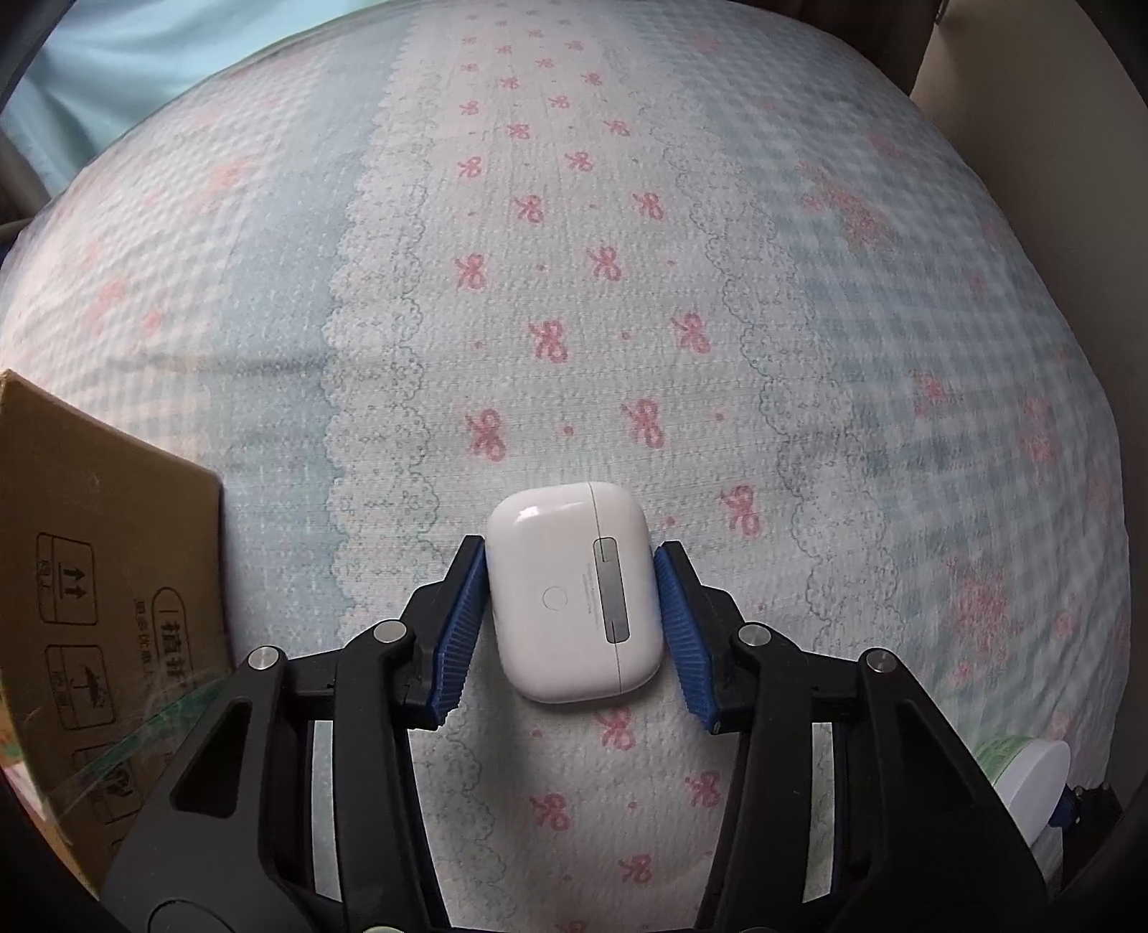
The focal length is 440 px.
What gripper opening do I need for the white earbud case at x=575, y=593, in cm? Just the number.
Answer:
4.1
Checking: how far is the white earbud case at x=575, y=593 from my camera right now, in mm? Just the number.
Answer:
101
